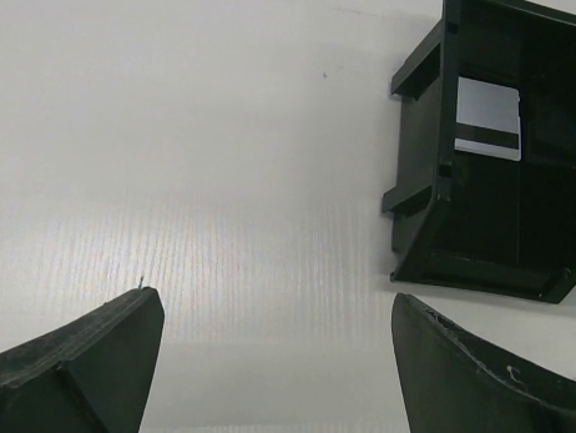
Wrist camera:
The point at x=397, y=426 is at a depth of 0.308 m.
The distance from the camera to the point at x=29, y=367 comes out to 0.083 m.
The point at x=460, y=189 lies at roughly 0.352 m from the camera.
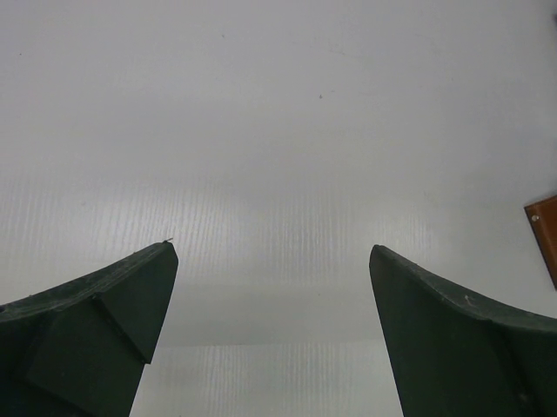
The point at x=172, y=131 is at a depth of 0.297 m.
The distance from the camera to the point at x=464, y=213 comes out to 0.367 m.
The point at x=473, y=243 lies at roughly 0.364 m from the camera.
